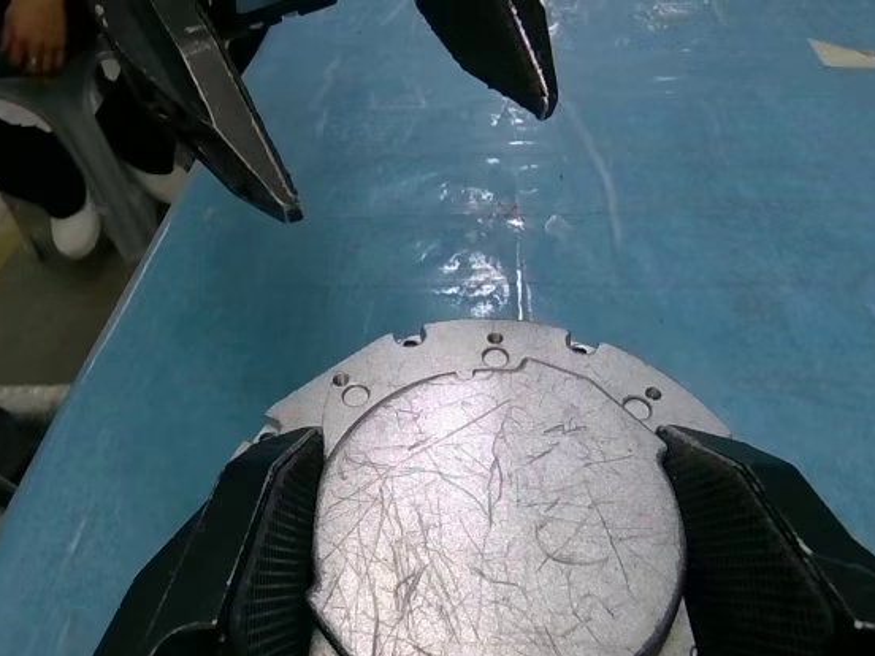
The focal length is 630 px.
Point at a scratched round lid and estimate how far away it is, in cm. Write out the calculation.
Pixel: (496, 593)
Edge pixels: (324, 477), (681, 578)
Size in the image = √((681 − 324)² + (578 − 477)²) = 371 px
Physical size ≈ 5.1 cm
Distance from the camera = focal length × physical size / size in the image = 630 × 5.1 / 371 = 8.7 cm
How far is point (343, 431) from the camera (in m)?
0.102
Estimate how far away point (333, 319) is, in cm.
20.3
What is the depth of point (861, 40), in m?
0.301
